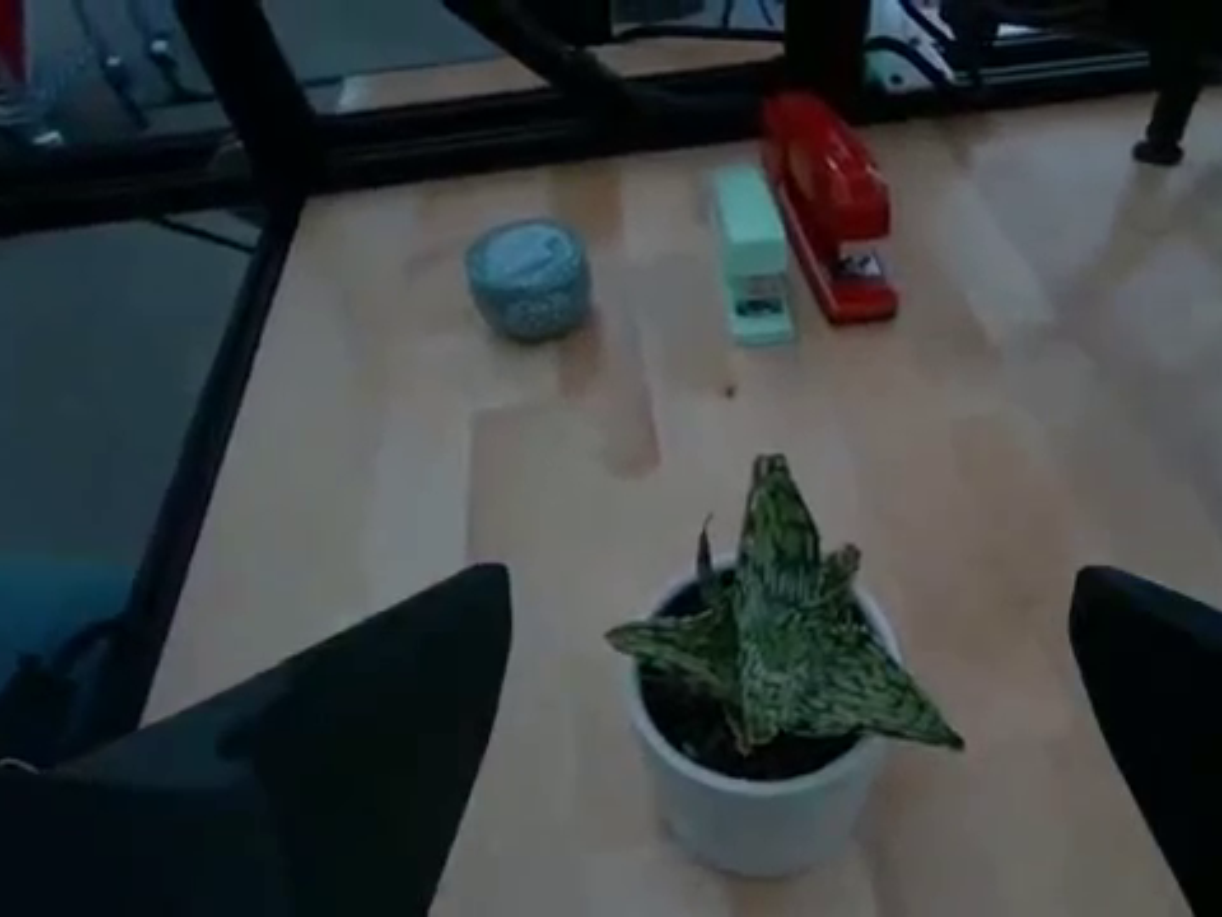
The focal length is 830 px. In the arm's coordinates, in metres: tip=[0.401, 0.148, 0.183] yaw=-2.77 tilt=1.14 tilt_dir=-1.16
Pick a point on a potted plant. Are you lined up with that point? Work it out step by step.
Potted plant: at (762, 668)
Going straight down, the gripper lands: below the image
Gap right in the image ≈ -0.005 m
Gap up in the image ≈ 0.043 m
Image right, in the arm's axes = (cos(yaw), sin(yaw)) = (cos(-2.77), sin(-2.77)) = (-0.932, -0.363)
Image up, in the arm's axes = (-sin(yaw), cos(yaw)) = (0.363, -0.932)
Move = gap right × image right + gap up × image up = -0.005 × (-0.932, -0.363) + 0.043 × (0.363, -0.932) = (0.020, -0.038) m
New position = tip + move = (0.401, 0.148) + (0.020, -0.038) = (0.421, 0.110) m
Distance to move = √(0.020² + (-0.038)²) = 0.043 m
Lined up (within 0.02 m)? 0.043 ≥ 0.02, so no
